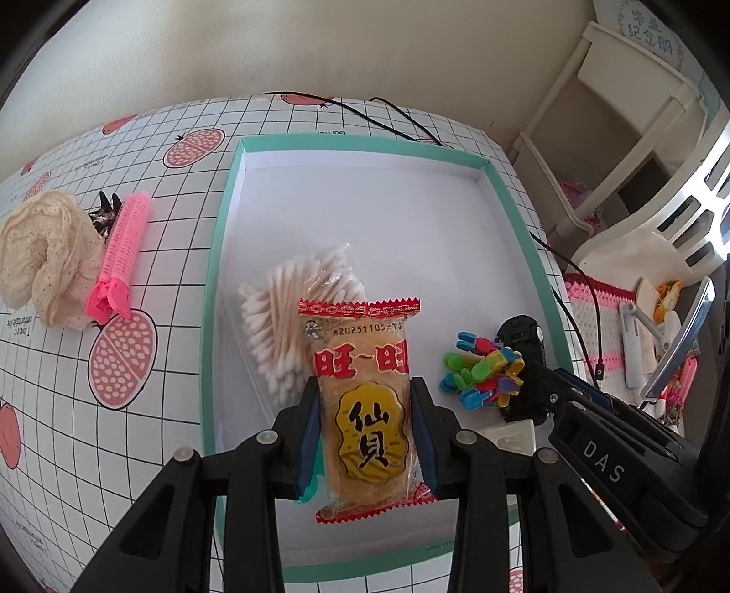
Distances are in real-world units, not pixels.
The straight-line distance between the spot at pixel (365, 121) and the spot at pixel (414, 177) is 11.5 centimetres.
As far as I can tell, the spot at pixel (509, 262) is 21.6 centimetres from the camera.
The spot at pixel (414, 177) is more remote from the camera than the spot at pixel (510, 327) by 5.5 centimetres.
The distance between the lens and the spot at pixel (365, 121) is 26.9 centimetres.
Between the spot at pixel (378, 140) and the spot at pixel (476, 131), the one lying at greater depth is the spot at pixel (476, 131).
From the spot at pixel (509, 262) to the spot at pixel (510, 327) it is 7.2 centimetres.
